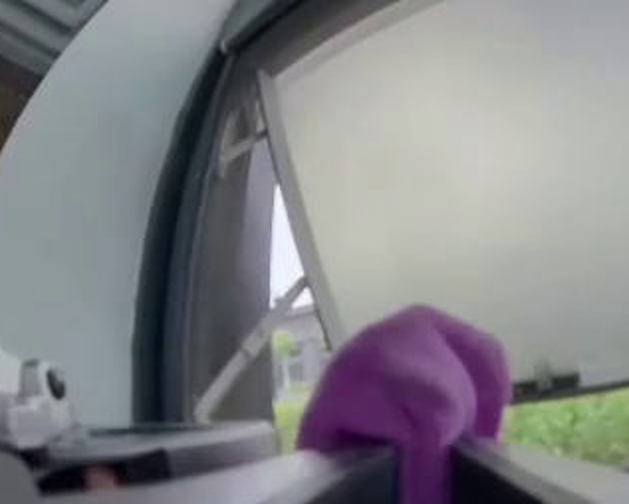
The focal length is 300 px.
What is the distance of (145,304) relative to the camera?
16.01 inches

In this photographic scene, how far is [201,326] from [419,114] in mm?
463

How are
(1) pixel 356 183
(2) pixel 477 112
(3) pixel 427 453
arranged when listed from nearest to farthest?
(3) pixel 427 453, (2) pixel 477 112, (1) pixel 356 183

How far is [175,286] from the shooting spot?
0.41 m

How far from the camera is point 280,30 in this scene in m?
0.53

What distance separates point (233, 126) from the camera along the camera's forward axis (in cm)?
55.5

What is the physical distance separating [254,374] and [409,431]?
0.44 metres

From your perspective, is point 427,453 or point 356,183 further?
point 356,183

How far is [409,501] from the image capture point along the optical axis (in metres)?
0.08

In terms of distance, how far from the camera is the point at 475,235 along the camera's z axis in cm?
41.6

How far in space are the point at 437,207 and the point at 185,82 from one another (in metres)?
0.54

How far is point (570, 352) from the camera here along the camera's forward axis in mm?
314

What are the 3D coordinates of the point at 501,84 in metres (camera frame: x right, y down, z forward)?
(0.262, -0.272, 0.376)

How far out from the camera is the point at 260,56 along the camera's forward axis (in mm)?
586

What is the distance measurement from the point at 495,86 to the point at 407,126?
15.6 cm

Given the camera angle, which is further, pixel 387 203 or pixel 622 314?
pixel 387 203

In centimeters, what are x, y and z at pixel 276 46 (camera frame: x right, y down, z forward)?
(-9.5, -39.8, 56.4)

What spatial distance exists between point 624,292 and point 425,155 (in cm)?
37.9

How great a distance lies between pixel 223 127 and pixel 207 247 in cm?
21.4

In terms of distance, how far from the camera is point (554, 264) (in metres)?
0.34

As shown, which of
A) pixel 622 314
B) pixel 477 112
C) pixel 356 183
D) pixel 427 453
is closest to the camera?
pixel 427 453

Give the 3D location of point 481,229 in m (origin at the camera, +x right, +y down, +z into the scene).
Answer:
(0.249, -0.041, 0.409)

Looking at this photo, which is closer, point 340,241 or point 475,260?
point 475,260
